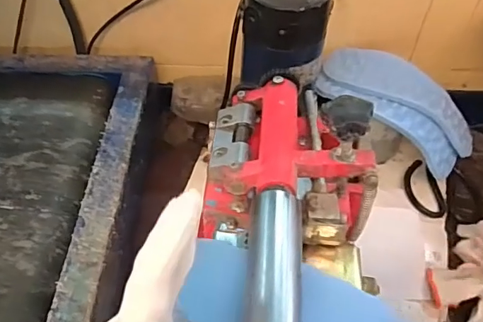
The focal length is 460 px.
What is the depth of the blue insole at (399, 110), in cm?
63.3
